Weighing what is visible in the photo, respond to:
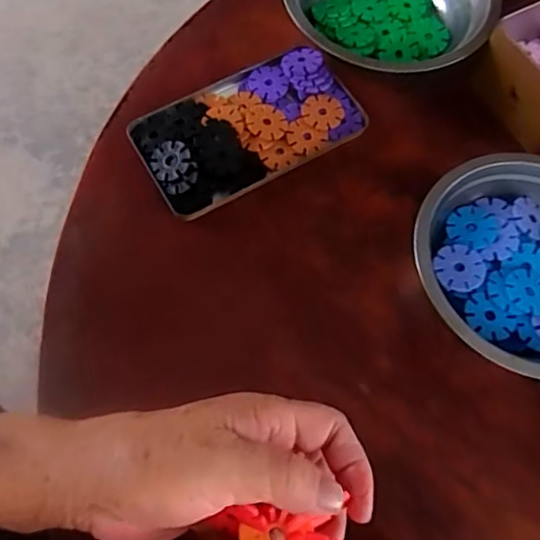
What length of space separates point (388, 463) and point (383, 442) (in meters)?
0.01

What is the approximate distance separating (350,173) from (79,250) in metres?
0.21

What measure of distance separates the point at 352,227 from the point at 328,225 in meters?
0.02

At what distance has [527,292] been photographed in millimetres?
364

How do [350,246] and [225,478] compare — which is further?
[350,246]

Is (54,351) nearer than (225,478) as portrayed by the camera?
No

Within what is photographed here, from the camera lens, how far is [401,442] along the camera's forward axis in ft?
1.13

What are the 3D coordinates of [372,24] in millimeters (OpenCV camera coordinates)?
(84, -203, 439)

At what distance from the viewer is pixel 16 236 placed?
912 millimetres

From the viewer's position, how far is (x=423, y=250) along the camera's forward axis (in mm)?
349

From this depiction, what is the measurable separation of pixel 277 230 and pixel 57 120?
30.43 inches

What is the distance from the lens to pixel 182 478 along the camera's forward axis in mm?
213

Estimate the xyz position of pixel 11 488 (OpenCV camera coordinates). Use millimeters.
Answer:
(-107, 90, 223)

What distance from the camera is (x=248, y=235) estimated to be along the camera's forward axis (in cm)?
38.4

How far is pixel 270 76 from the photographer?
0.42 m

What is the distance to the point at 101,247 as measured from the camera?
372mm

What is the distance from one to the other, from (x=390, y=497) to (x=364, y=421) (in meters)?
0.04

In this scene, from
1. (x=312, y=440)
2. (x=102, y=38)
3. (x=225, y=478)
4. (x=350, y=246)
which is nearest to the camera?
(x=225, y=478)

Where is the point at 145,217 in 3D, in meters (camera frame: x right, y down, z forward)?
(-0.089, -0.038, 0.380)

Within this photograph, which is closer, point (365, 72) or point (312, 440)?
point (312, 440)

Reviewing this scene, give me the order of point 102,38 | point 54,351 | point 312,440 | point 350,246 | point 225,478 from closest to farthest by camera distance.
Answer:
point 225,478, point 312,440, point 54,351, point 350,246, point 102,38

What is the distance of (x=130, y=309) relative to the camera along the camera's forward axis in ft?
1.20
